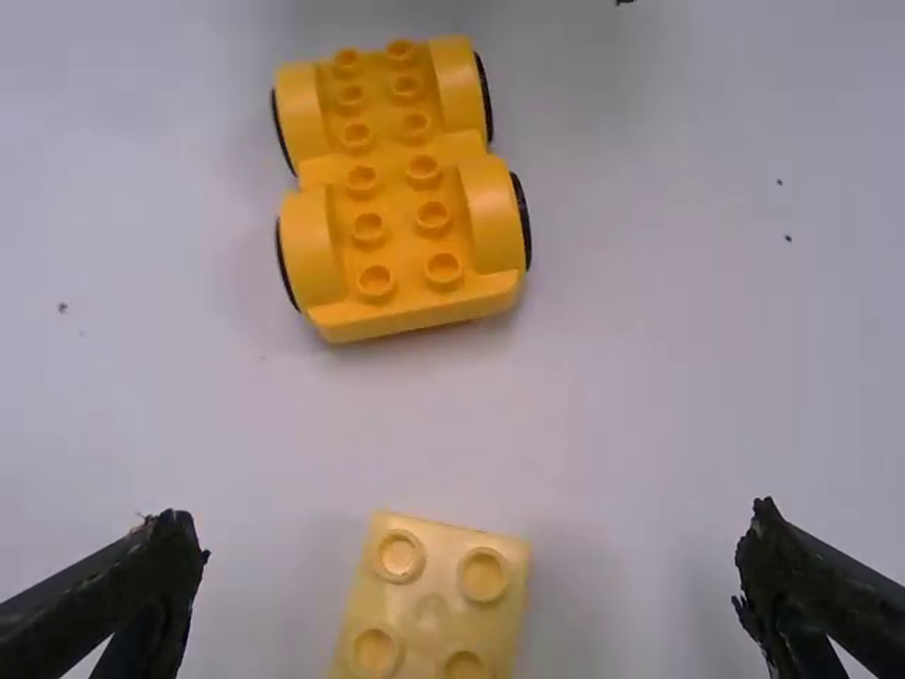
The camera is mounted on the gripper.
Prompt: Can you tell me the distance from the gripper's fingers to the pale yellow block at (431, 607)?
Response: About 1.7cm straight-line.

